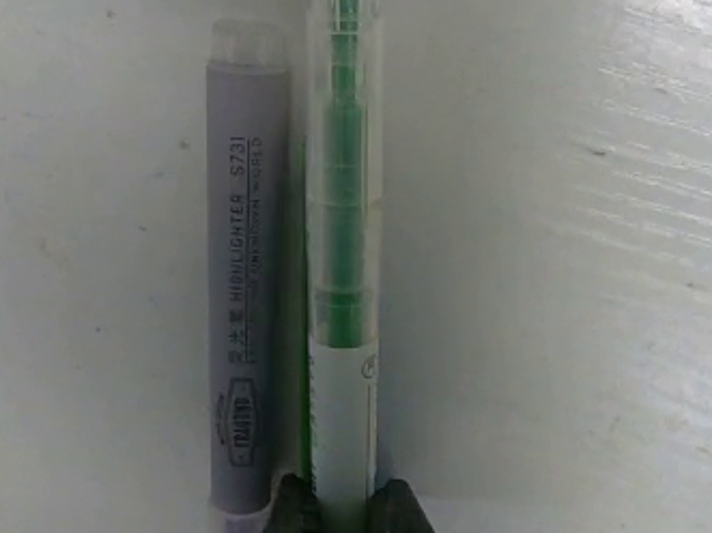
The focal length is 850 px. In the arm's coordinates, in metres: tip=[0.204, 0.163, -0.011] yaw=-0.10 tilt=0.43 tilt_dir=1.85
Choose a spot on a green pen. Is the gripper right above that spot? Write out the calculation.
Green pen: pixel (345, 33)
Where the gripper would land: (352, 482)
Error right in the image ≈ 0.000 m
Error up in the image ≈ 0.076 m
Image right, in the arm's axes = (cos(yaw), sin(yaw)) = (cos(-0.10), sin(-0.10)) = (0.995, -0.100)
Image up, in the arm's axes = (-sin(yaw), cos(yaw)) = (0.100, 0.995)
Move = error right × image right + error up × image up = 0.000 × (0.995, -0.100) + 0.076 × (0.100, 0.995) = (0.008, 0.076) m
New position = tip + move = (0.204, 0.163) + (0.008, 0.076) = (0.212, 0.239) m
Length of the move = √(0.008² + 0.076²) = 0.076 m
Lined up (within 0.02 m)? 0.076 ≥ 0.02, so no
